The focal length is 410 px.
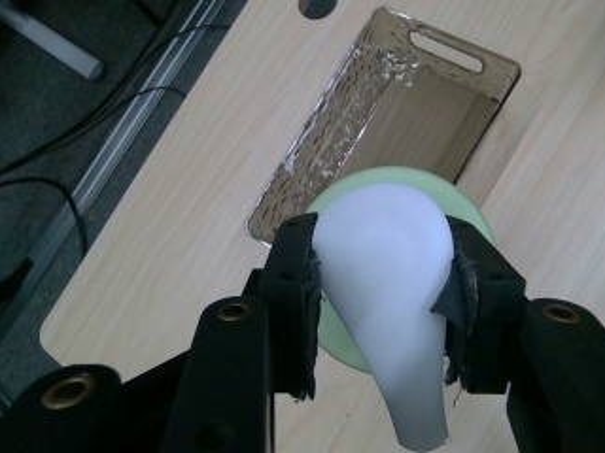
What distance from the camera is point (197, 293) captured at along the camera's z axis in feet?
1.624

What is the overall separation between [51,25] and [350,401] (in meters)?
1.577

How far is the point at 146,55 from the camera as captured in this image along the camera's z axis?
1.303m

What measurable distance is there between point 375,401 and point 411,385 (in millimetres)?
370

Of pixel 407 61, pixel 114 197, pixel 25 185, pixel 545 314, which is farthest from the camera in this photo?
pixel 25 185

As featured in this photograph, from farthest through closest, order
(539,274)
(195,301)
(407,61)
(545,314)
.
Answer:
(195,301), (407,61), (539,274), (545,314)

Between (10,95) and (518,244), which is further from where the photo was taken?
(10,95)

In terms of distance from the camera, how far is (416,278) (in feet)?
0.293

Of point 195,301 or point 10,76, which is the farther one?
point 10,76

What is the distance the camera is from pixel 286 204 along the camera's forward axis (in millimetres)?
463

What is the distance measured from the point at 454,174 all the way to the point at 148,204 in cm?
37.0

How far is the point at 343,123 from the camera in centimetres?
46.5

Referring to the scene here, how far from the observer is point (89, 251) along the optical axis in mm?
543

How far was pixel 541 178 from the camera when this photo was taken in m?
0.403

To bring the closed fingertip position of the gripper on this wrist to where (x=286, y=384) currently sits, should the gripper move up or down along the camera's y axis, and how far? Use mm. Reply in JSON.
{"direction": "down", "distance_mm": 26}

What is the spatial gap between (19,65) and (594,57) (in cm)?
166.8

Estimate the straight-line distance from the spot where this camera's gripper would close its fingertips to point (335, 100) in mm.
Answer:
344

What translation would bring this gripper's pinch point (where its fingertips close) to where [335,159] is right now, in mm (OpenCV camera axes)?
(18, -83, 353)

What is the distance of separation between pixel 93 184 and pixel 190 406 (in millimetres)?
1413

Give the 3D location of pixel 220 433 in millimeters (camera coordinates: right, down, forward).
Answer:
(-10, 24, 49)

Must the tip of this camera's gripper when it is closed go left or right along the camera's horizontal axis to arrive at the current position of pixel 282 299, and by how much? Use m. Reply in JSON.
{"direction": "left", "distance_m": 0.024}

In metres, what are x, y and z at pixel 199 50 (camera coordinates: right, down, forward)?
(-0.307, -0.532, 1.256)

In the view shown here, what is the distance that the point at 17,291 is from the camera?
133.5 centimetres

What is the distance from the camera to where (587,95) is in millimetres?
402

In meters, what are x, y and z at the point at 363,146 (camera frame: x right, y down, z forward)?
(0.070, -0.091, 0.458)

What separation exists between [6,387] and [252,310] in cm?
159.9

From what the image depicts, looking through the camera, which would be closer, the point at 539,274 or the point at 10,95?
the point at 539,274
